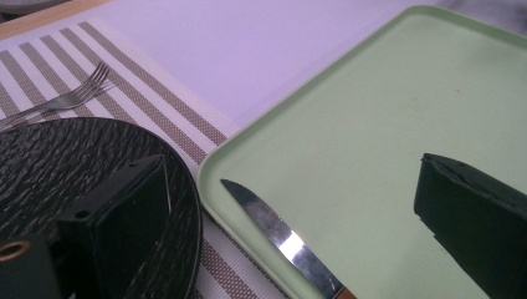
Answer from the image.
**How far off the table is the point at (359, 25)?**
0.0 centimeters.

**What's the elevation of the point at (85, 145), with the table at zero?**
1.7 centimeters.

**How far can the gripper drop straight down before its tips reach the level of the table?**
8.4 centimeters.

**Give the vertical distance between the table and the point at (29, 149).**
1.9 centimeters.

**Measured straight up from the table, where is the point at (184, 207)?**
2.0 centimeters.

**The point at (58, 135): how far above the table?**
2.0 centimeters.

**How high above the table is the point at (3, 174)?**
1.7 centimeters.

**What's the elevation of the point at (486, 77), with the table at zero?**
0.0 centimeters.

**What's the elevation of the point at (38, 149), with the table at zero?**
1.8 centimeters.

